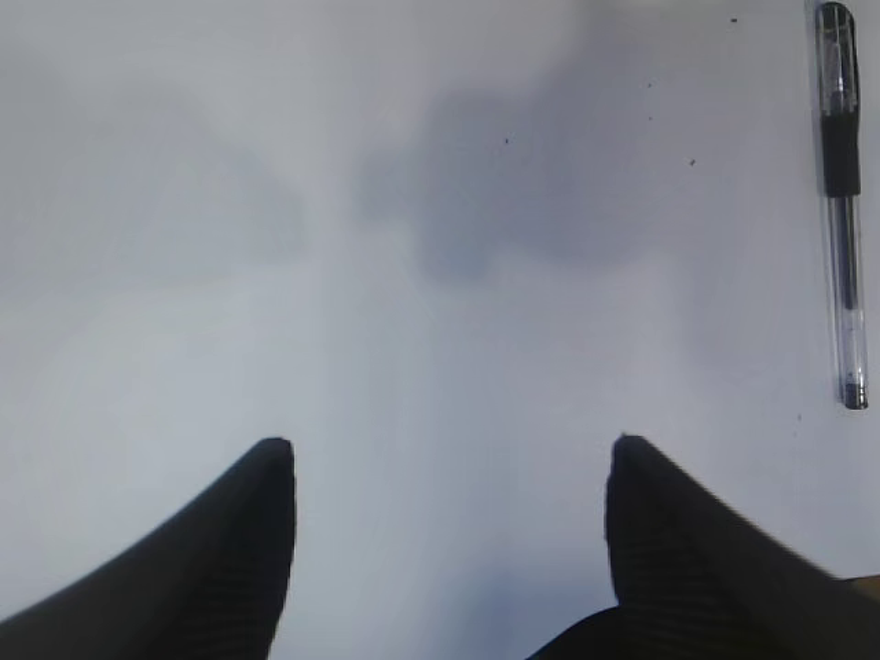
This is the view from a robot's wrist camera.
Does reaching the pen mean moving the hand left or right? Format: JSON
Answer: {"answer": "right"}
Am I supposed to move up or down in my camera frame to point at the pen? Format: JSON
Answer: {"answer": "up"}
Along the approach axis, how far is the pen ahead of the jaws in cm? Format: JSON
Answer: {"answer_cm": 16.2}
